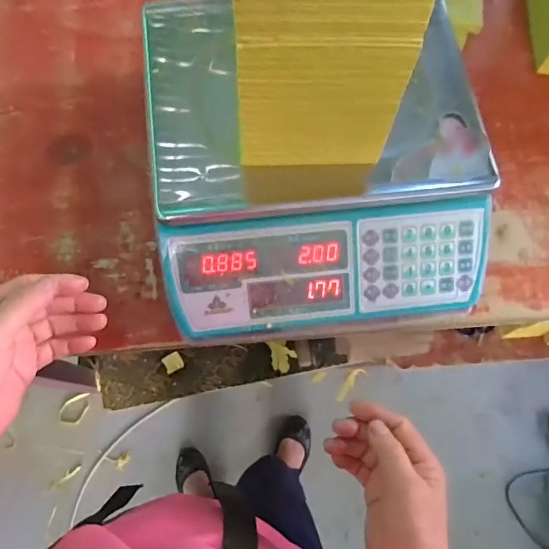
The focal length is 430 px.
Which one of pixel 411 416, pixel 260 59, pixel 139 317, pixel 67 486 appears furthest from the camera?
pixel 411 416

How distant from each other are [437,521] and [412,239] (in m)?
0.230

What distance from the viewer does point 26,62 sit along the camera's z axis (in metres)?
0.507

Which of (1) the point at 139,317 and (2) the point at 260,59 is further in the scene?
(1) the point at 139,317

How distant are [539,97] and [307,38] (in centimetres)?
39.9

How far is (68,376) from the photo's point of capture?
875 mm

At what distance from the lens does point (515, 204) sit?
48.4cm

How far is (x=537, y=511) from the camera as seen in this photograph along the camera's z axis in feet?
3.860

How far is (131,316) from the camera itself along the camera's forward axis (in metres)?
0.425

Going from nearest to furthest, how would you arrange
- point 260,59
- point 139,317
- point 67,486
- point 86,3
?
point 260,59 < point 139,317 < point 86,3 < point 67,486

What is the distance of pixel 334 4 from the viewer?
0.837 feet

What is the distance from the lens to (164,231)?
0.364m

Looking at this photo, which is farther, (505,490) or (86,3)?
(505,490)

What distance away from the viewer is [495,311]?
1.456ft

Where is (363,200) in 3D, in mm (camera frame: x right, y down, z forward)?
(77, -64, 371)

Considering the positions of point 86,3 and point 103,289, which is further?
point 86,3

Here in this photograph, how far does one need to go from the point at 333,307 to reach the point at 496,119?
1.082 ft

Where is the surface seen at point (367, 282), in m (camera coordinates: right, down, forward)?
(0.085, 0.008, 0.395)

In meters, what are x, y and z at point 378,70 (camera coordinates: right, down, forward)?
(0.070, -0.137, 0.294)

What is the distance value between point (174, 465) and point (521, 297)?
1012 mm

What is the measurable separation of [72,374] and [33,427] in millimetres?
401

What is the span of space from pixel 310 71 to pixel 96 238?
0.281 m

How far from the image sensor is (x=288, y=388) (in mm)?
1255
